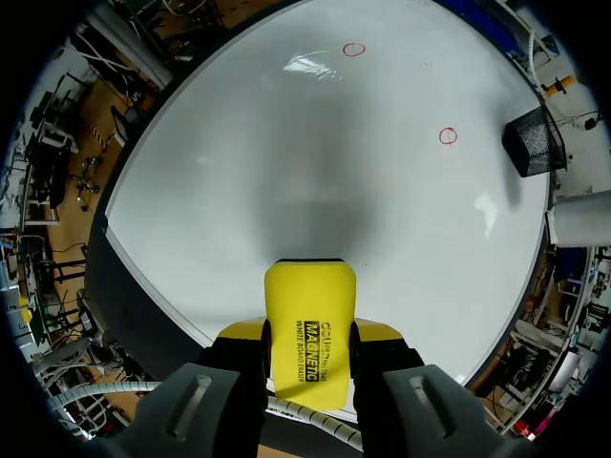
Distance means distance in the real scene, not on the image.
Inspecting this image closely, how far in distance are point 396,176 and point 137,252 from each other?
293 mm

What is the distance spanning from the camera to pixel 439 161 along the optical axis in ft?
0.557

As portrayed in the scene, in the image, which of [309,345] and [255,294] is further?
[255,294]

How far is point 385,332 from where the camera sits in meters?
0.080

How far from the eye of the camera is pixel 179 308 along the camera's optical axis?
173mm

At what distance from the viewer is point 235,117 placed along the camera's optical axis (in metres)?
0.170

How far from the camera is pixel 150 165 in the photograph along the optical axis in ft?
0.559

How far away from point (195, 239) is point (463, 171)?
0.958 feet

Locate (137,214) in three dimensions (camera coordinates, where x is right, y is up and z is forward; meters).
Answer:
(-0.203, 0.023, 0.171)

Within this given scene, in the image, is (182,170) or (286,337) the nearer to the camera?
(286,337)

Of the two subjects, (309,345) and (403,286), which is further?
(403,286)

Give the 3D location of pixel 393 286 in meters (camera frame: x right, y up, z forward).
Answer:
(0.078, -0.050, 0.172)

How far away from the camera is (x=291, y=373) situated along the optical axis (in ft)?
0.292

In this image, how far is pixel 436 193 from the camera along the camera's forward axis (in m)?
0.170

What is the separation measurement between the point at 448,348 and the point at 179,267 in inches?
12.66

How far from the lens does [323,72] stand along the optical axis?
168 millimetres

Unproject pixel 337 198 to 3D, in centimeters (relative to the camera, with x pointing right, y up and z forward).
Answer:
(2.3, 3.0, 17.1)

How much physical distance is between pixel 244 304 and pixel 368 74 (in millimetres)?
276

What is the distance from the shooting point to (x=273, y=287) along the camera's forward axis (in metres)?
0.095

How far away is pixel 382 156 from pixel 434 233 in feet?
0.298

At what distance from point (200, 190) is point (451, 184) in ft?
0.836
